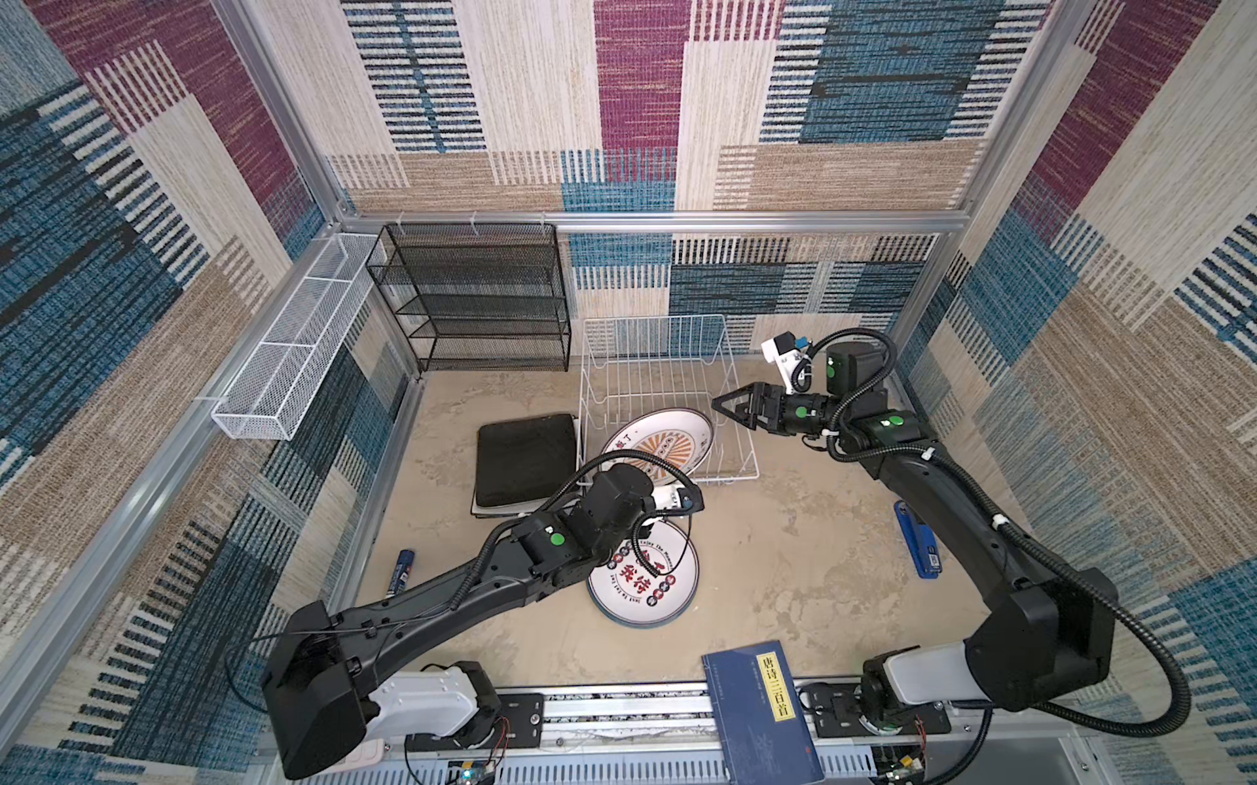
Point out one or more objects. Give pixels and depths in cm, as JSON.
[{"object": "black mesh shelf rack", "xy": [469, 297], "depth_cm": 111.4}]
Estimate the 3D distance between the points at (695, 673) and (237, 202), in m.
0.99
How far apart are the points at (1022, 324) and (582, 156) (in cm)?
80.8
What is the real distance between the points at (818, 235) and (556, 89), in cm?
57.4
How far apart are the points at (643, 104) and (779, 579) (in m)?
0.84
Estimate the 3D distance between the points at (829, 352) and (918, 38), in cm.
53.1
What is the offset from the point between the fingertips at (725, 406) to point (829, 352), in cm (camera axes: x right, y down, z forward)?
10.8, -6.9, -13.7
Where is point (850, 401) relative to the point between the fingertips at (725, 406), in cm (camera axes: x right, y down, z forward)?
12.2, -0.6, -16.6
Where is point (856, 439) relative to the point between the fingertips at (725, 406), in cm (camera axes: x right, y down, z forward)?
11.9, 4.0, -18.7
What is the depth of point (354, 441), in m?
1.01
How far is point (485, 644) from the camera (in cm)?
82.3
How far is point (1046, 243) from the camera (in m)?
0.79
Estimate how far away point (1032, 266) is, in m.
0.82
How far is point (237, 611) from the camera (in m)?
0.71
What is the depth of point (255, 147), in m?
0.76
